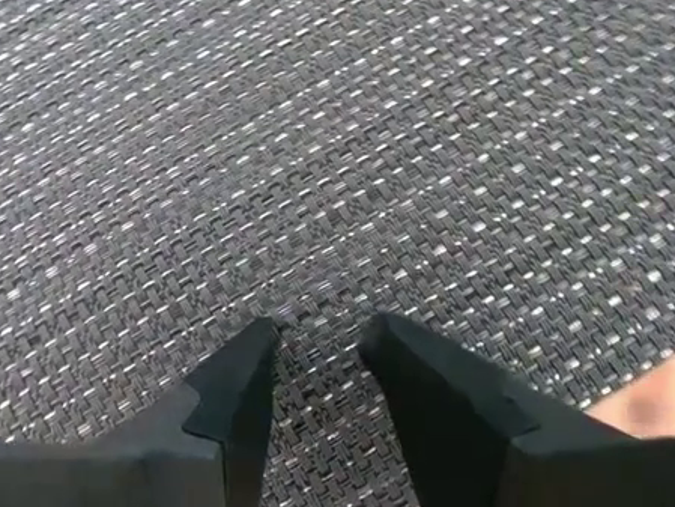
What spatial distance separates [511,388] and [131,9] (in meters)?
0.13

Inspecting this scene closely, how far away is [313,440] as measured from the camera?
10.8 centimetres

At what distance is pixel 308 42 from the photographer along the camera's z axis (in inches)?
5.11

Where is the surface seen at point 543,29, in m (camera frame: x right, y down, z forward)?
(0.053, -0.058, 0.131)

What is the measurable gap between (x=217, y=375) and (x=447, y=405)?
0.04m

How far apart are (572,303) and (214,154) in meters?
0.09

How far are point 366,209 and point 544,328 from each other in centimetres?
4.9

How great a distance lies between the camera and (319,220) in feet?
0.39

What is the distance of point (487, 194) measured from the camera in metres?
0.12

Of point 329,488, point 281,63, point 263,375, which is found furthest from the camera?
point 281,63

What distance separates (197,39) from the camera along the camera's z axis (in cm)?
12.9

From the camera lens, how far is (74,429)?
0.11m

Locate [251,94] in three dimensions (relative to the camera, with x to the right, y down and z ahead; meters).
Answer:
(-0.023, -0.042, 0.126)

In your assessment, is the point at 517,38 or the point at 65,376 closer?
the point at 65,376

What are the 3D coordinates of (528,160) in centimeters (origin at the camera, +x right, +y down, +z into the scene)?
(4.6, -2.3, 12.3)

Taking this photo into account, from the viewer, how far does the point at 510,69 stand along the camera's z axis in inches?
5.06

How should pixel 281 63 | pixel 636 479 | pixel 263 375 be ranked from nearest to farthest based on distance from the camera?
1. pixel 636 479
2. pixel 263 375
3. pixel 281 63

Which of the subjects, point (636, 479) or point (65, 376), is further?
point (65, 376)

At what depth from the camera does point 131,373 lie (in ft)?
0.36

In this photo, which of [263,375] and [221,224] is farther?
[221,224]

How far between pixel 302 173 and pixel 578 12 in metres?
0.08

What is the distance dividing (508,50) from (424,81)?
23 mm

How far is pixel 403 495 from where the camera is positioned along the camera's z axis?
107 millimetres
